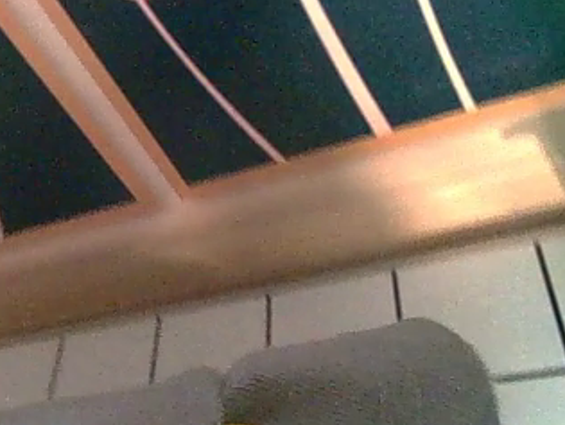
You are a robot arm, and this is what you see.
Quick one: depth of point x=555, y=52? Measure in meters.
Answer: 0.432
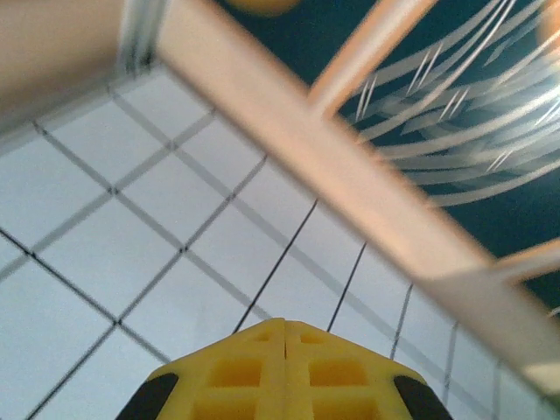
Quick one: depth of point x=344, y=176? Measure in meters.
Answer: 0.500
